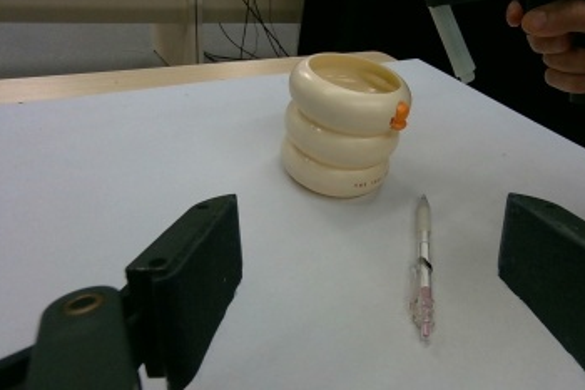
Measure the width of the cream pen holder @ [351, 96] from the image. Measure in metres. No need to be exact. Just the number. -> 0.09
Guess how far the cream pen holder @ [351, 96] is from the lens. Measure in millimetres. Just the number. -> 261
